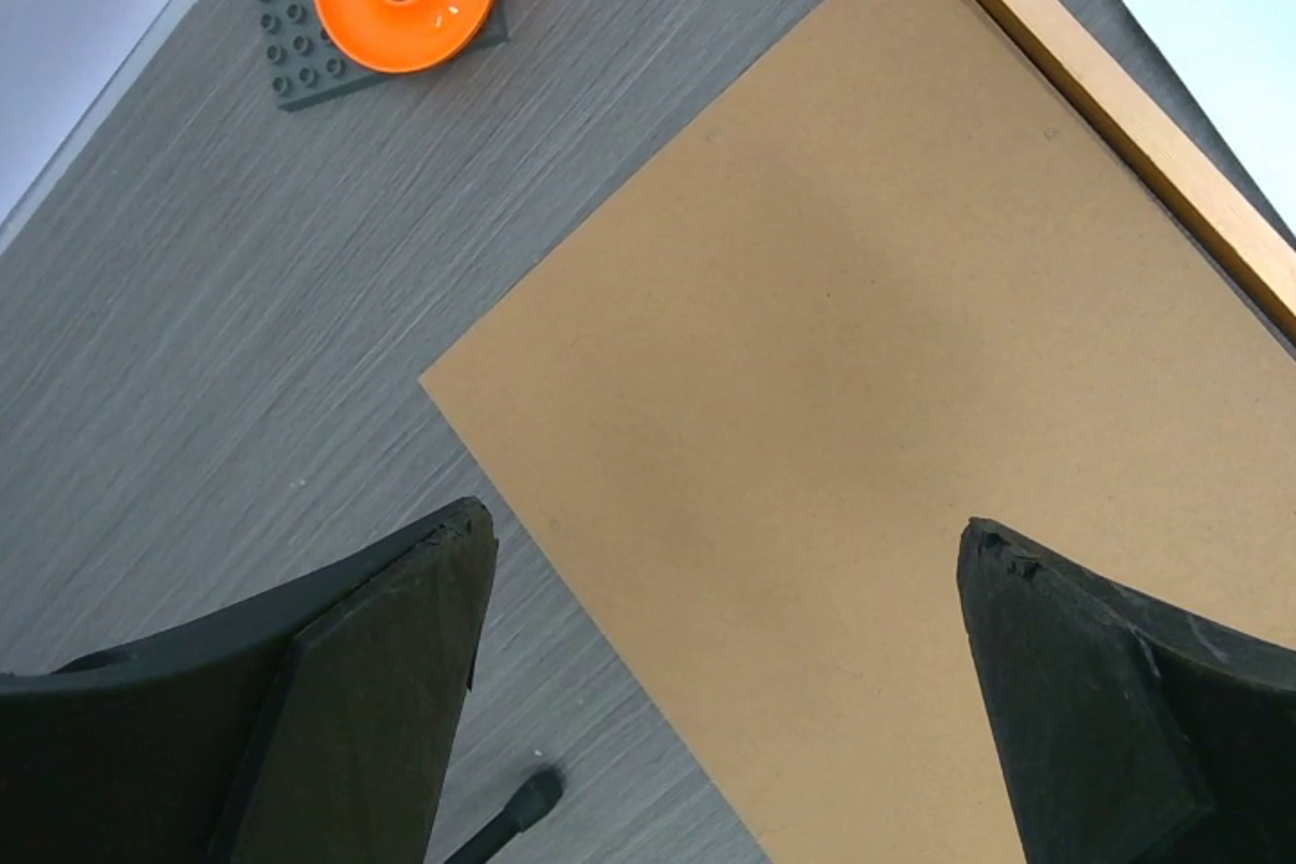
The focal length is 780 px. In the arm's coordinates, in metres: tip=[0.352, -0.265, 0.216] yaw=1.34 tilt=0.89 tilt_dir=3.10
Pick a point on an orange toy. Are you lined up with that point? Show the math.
Orange toy: at (395, 35)
Where the gripper would land if lowered straight down: (834, 473)
Offset right in the picture ≈ -0.198 m
Offset up in the picture ≈ 0.201 m
Picture right, in the arm's axes = (cos(yaw), sin(yaw)) = (cos(1.34), sin(1.34)) = (0.229, 0.973)
Picture up, in the arm's axes = (-sin(yaw), cos(yaw)) = (-0.973, 0.229)
Move = offset right × picture right + offset up × picture up = -0.198 × (0.229, 0.973) + 0.201 × (-0.973, 0.229) = (-0.241, -0.147) m
Target = tip + move = (0.352, -0.265) + (-0.241, -0.147) = (0.111, -0.412) m
Length of the move = √((-0.241)² + (-0.147)²) = 0.282 m
Lined up (within 0.02 m)? 0.282 ≥ 0.02, so no
